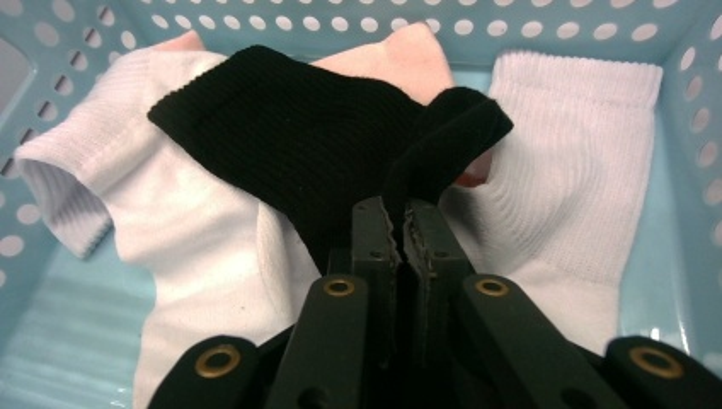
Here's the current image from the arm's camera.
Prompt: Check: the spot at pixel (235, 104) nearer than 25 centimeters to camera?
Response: Yes.

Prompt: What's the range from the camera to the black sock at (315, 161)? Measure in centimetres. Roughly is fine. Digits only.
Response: 14

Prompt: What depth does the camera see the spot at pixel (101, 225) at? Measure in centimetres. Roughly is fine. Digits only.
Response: 17

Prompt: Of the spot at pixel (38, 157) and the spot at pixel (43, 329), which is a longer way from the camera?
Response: spot at pixel (43, 329)

